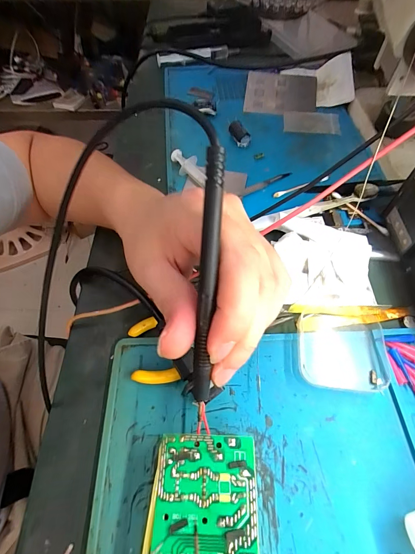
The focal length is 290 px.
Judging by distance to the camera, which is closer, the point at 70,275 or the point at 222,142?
the point at 222,142

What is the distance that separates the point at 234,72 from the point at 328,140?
7.92 inches

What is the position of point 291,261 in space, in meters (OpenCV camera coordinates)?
(0.077, -0.014, 0.268)

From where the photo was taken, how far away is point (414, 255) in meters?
0.245

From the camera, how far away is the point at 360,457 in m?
0.195

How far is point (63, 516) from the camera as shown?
0.590 feet

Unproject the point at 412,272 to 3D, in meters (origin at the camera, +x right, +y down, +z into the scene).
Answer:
(0.177, -0.004, 0.253)

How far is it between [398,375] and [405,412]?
0.025 m

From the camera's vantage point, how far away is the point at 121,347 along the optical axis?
234mm

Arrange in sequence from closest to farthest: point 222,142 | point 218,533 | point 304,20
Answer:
point 218,533, point 222,142, point 304,20

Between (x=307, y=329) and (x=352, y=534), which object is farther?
(x=307, y=329)

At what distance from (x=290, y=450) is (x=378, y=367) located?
0.303 ft

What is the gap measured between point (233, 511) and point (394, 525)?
0.329 ft

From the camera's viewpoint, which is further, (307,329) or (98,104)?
(98,104)

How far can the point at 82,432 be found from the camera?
0.669 ft

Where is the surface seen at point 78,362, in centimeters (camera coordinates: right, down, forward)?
(-10.2, 6.7, 23.2)

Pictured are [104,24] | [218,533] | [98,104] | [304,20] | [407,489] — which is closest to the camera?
[218,533]

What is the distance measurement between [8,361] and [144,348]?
27.6 cm

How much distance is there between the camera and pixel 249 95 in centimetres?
40.9

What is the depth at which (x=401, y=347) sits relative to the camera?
0.757 feet

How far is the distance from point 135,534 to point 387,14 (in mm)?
421

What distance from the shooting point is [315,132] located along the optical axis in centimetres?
37.5

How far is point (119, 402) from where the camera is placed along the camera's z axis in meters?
0.213
